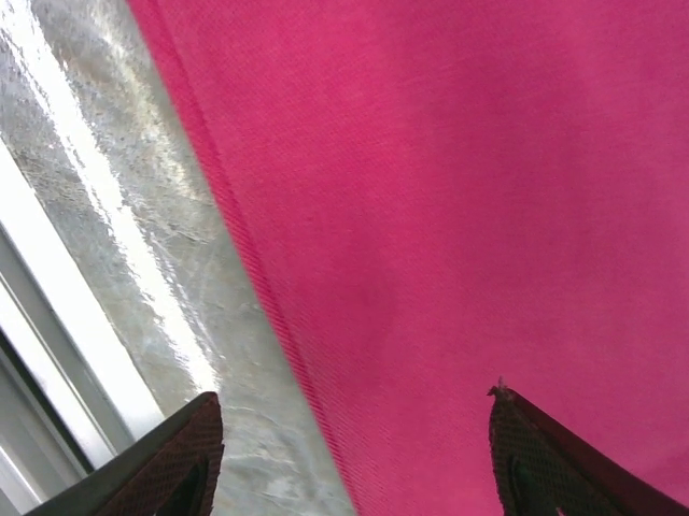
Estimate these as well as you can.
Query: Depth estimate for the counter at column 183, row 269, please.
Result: 12.8 centimeters.
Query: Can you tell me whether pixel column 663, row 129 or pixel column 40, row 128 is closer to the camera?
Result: Pixel column 40, row 128.
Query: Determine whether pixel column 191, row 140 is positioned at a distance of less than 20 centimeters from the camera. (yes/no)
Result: Yes.
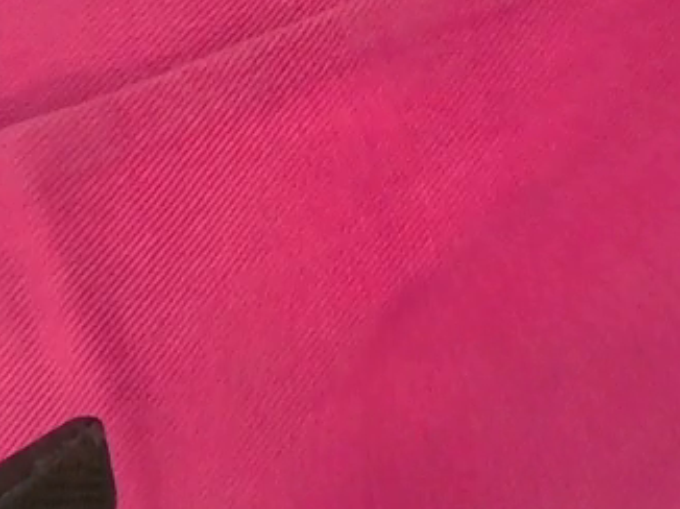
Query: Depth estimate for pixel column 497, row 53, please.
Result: 16.6 centimeters.
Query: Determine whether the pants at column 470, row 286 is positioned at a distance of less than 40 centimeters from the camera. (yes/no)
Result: Yes.
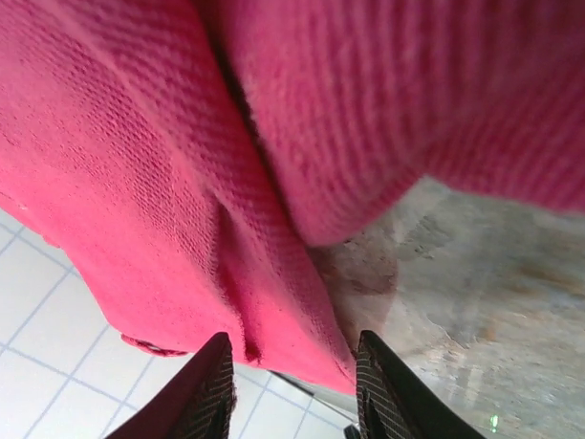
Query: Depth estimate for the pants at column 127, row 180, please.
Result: 8.1 centimeters.
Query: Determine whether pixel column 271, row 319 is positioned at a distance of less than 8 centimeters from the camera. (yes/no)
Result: No.
